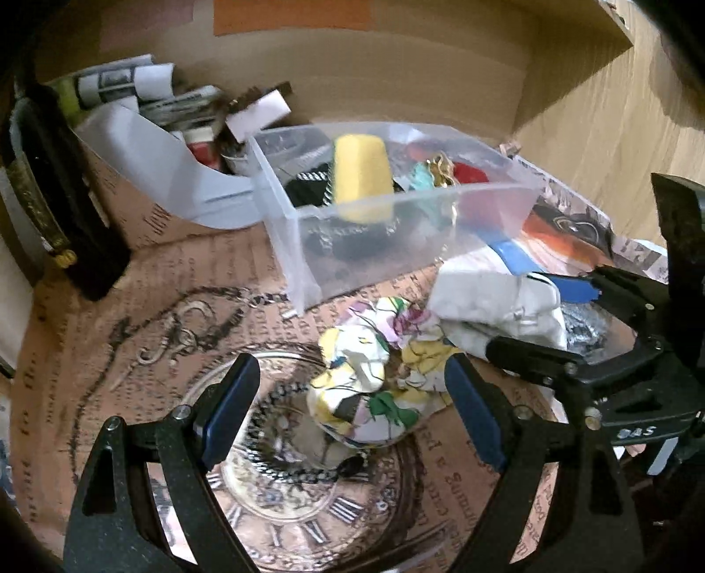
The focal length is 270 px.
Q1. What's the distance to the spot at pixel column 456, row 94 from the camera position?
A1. Approximately 345 mm

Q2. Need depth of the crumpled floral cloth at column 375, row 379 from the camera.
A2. Approximately 123 mm

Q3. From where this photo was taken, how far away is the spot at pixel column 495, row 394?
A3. Approximately 77 mm

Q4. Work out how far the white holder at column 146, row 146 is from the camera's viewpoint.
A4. Approximately 171 mm

